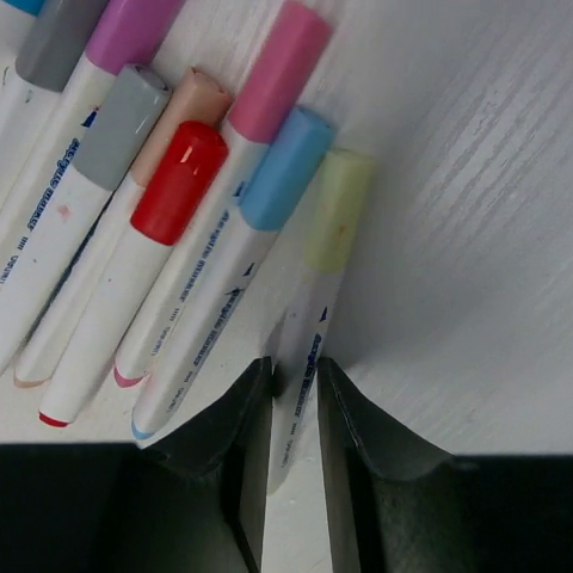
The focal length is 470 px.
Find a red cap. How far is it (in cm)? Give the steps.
Position in the image: (197, 152)
Edges: (151, 238), (210, 127)
Size in pixels = √((210 − 151)² + (238 − 127)²) = 126 px
Physical size ≈ 3.3 cm
Distance from the camera = focal length × physical size / size in pixels = 470 × 3.3 / 126 = 12.3 cm
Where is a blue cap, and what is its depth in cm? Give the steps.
Position in the image: (297, 149)
Edges: (253, 228), (318, 115)
Size in pixels = √((318 − 253)² + (228 − 115)²) = 130 px
Physical size ≈ 3.2 cm
Distance from the camera = focal length × physical size / size in pixels = 470 × 3.2 / 130 = 11.6 cm
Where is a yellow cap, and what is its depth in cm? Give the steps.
Position in the image: (345, 170)
Edges: (317, 270), (352, 152)
Size in pixels = √((352 − 317)² + (270 − 152)²) = 123 px
Physical size ≈ 3.2 cm
Distance from the camera = focal length × physical size / size in pixels = 470 × 3.2 / 123 = 12.2 cm
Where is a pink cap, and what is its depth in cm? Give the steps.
Position in the image: (297, 38)
Edges: (255, 62), (303, 86)
Size in pixels = √((303 − 255)² + (86 − 62)²) = 54 px
Physical size ≈ 1.2 cm
Distance from the camera = focal length × physical size / size in pixels = 470 × 1.2 / 54 = 10.4 cm
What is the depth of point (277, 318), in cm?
14.4
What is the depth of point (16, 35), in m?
0.11
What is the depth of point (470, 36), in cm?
10.5
